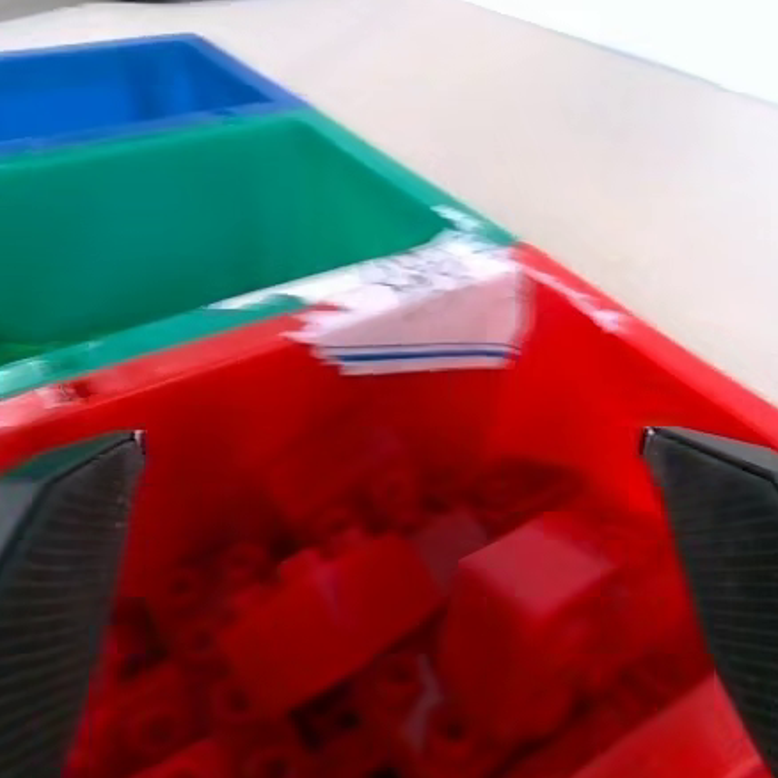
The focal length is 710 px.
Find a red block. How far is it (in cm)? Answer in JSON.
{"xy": [521, 627], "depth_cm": 13.9}
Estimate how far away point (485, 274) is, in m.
0.186
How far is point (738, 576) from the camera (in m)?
0.078
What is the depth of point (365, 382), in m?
0.178
